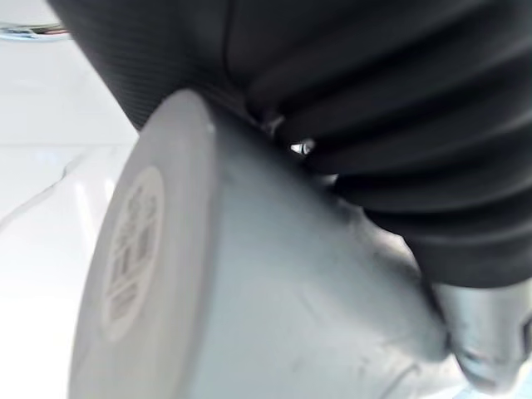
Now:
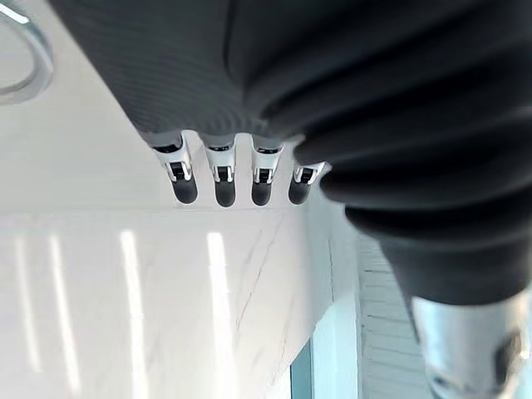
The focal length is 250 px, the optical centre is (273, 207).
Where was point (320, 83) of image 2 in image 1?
on the gripper
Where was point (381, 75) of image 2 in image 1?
on the gripper
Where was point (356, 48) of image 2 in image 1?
on the gripper
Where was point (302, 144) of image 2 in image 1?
on the gripper
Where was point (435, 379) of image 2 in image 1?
moved
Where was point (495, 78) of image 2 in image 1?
on the gripper
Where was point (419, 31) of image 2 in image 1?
on the gripper
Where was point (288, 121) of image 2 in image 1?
on the gripper
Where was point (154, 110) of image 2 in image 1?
on the gripper
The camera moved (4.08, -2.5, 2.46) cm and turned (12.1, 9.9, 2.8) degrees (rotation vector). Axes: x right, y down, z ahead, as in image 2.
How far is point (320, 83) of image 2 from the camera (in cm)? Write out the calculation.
In image 1: it moves with the camera, so can't triangulate
Estimated depth ~ 5.4 cm
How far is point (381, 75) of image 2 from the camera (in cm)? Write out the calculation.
In image 1: it moves with the camera, so can't triangulate
Estimated depth ~ 4.9 cm
